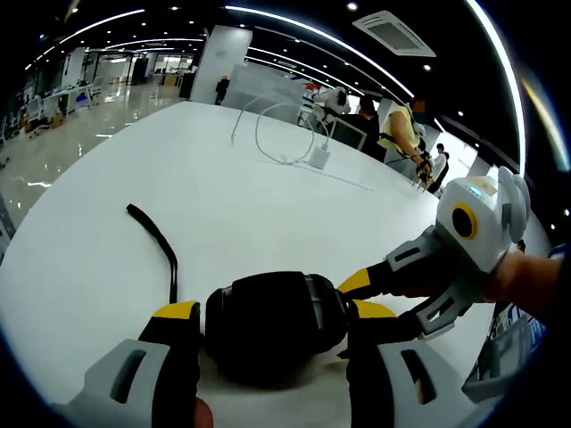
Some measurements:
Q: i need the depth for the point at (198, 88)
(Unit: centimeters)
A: 362.9 centimeters
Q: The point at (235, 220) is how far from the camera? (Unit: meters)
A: 0.235 meters
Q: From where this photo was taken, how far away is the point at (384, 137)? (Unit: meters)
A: 1.280 meters
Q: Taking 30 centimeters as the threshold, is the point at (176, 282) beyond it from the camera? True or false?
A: false
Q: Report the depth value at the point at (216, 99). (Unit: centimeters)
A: 384.1 centimeters
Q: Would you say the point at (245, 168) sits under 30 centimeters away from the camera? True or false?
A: false
